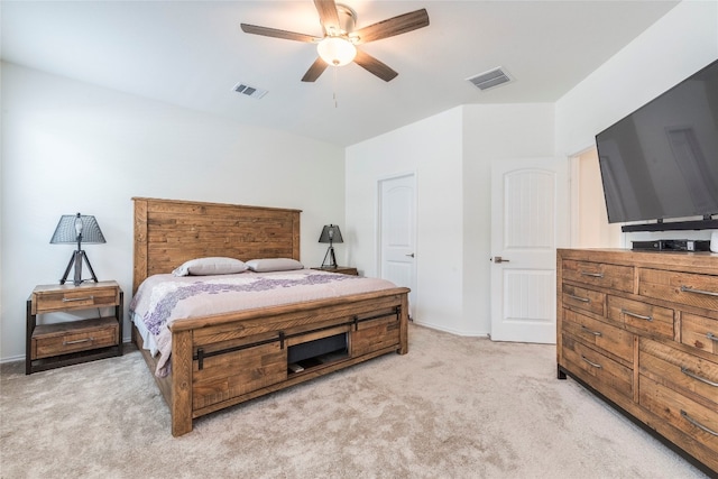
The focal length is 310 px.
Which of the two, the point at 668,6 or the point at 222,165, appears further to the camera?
the point at 222,165

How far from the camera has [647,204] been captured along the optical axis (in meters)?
2.03

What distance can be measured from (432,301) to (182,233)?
3.14 metres

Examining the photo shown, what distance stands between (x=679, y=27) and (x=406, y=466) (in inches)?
124

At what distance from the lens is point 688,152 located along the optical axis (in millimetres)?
1673

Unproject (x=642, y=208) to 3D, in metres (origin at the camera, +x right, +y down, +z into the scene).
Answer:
(1.91, -0.21, 2.09)

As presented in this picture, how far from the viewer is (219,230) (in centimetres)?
388

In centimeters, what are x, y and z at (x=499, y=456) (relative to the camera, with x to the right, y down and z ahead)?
(72, 111, 159)

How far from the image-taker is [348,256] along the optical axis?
5234 millimetres

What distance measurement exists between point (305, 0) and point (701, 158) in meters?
2.43

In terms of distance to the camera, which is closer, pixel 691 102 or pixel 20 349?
pixel 691 102

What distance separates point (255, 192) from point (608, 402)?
13.5 ft

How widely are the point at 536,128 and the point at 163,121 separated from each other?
4232mm

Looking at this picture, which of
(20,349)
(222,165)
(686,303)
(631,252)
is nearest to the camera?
(686,303)

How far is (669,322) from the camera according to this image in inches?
61.2

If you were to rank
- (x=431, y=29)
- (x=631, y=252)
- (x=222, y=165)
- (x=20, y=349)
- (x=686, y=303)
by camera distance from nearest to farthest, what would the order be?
1. (x=686, y=303)
2. (x=631, y=252)
3. (x=431, y=29)
4. (x=20, y=349)
5. (x=222, y=165)

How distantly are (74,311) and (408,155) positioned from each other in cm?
410

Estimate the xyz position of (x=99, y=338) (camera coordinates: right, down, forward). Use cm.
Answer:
(-230, 87, 275)

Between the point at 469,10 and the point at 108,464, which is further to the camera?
the point at 469,10

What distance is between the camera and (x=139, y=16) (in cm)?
215

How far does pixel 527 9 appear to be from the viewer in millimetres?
2082

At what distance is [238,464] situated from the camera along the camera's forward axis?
1.51m

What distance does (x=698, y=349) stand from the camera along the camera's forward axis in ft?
4.64
